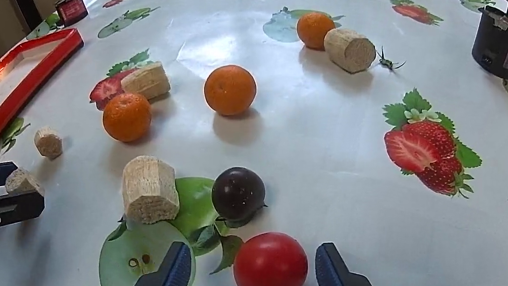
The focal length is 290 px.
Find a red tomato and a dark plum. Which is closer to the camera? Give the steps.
Red tomato: pixel (271, 266), depth ≈ 10.8 cm
Dark plum: pixel (238, 192), depth ≈ 13.8 cm
Compare the depths: 10.8 < 13.8
Closer: red tomato
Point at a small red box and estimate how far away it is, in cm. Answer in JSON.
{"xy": [70, 6], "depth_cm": 40.2}
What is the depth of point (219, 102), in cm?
18.7
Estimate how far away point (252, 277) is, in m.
0.110
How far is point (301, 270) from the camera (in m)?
0.111
